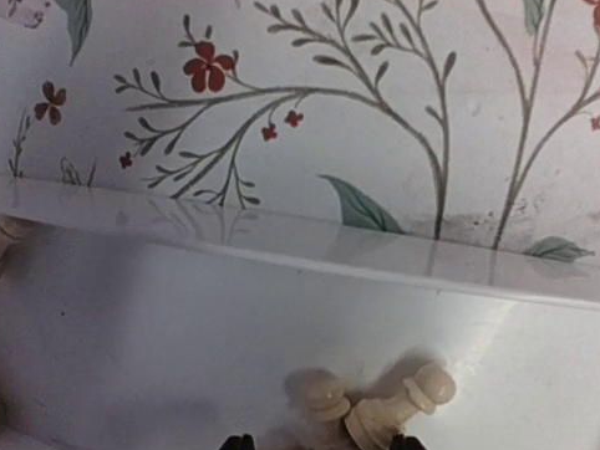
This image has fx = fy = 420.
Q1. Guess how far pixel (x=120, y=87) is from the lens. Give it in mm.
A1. About 101 millimeters.

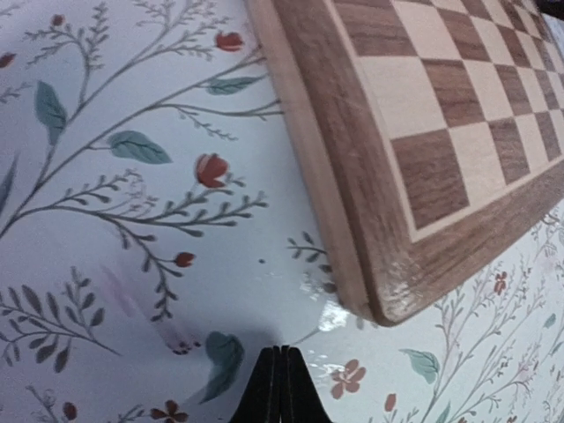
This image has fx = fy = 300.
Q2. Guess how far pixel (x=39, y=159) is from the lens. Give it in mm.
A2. About 81 millimeters.

